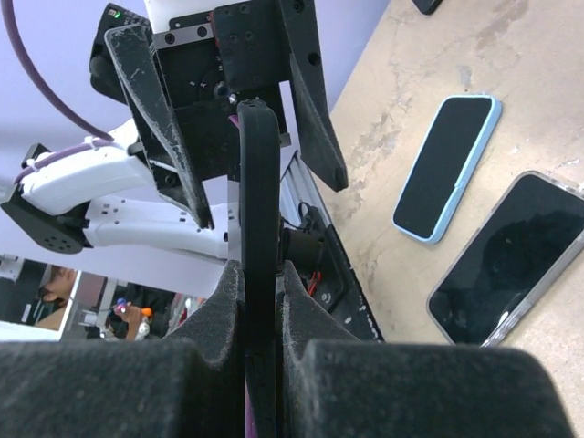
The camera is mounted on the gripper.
camera depth of the surface at <33, 55>:
0.63 meters
the surface at <168, 180> observed depth:
0.24 meters
greater camera distance (the surface at <308, 308>, the surface at <550, 187>):
the surface at <550, 187>
Euclidean distance the surface at <493, 365> to the surface at <217, 156>:
0.24 meters
the surface at <217, 156> distance to camera:
0.26 meters
d(the surface at <411, 120>, the surface at <33, 55>):
0.61 meters
